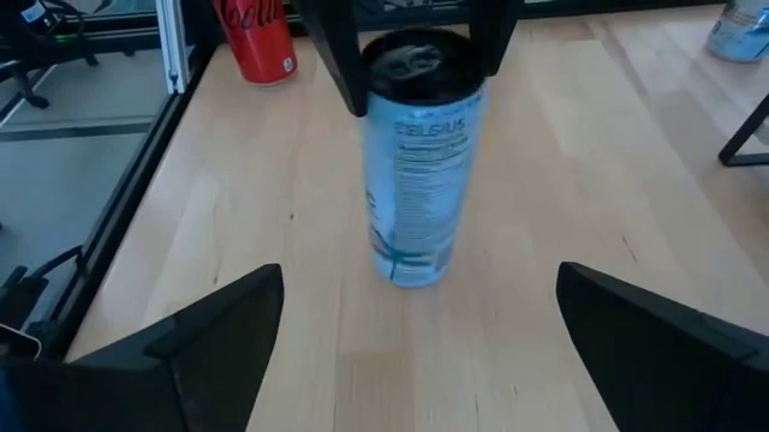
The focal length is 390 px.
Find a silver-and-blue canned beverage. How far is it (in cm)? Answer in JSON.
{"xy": [428, 88], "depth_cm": 14.8}
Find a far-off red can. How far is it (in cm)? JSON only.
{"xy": [255, 24], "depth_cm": 38.1}
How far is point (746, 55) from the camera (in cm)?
39.2
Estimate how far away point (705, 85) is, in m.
0.383
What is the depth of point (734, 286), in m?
0.256
